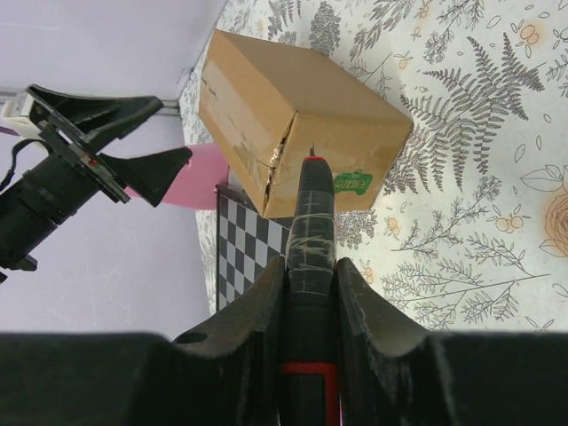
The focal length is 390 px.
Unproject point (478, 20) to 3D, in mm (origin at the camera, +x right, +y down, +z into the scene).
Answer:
(138, -136, 260)

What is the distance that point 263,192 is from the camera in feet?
0.97

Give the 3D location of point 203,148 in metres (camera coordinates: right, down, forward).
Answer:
(-0.137, -0.111, 0.678)

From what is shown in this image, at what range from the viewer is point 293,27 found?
0.47m

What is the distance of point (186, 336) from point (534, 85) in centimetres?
25.8

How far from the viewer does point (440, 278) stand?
303 millimetres

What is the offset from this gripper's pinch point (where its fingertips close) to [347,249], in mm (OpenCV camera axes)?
(57, 19, 258)

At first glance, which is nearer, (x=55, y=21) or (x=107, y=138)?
(x=107, y=138)

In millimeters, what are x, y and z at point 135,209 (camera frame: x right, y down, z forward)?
(-342, -9, 918)

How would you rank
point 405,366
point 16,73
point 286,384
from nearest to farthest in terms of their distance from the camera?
point 405,366 → point 286,384 → point 16,73

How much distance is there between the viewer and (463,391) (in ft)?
0.10

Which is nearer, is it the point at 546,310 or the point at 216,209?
the point at 546,310

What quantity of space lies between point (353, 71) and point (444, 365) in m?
0.38

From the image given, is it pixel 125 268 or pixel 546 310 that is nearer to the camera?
pixel 546 310

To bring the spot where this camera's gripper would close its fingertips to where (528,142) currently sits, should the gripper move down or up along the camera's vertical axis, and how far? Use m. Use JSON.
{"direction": "up", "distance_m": 0.066}

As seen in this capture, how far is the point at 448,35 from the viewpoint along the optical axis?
28.3 cm

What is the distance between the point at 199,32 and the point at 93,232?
1.563 feet

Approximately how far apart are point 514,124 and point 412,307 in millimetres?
173

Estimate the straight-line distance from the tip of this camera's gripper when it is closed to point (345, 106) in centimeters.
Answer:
16.7

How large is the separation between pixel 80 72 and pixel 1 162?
0.24 m

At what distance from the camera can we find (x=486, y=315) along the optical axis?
0.883 ft

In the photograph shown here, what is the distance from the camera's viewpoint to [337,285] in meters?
0.12

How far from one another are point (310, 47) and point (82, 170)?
27.5cm

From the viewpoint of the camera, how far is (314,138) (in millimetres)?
268

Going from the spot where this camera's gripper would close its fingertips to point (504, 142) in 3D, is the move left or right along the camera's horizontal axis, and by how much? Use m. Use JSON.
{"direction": "right", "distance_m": 0.139}

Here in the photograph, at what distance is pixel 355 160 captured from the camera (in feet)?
1.01

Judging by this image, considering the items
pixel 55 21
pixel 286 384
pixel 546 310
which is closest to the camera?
pixel 286 384
